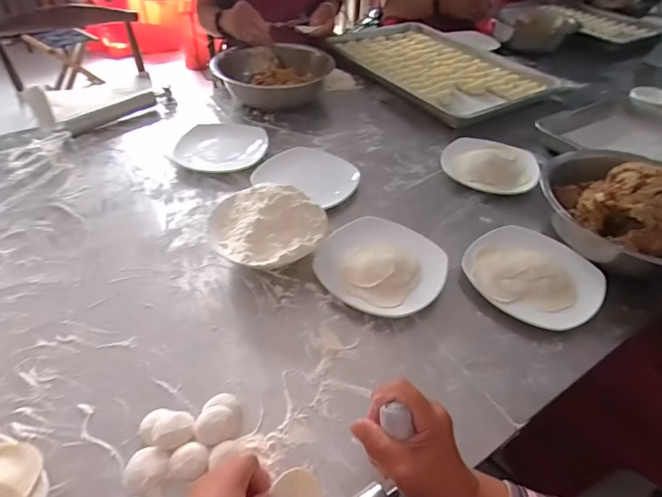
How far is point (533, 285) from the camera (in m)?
0.589
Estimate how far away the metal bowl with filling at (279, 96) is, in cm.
101.4
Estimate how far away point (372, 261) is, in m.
0.572
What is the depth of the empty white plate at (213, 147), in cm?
81.9
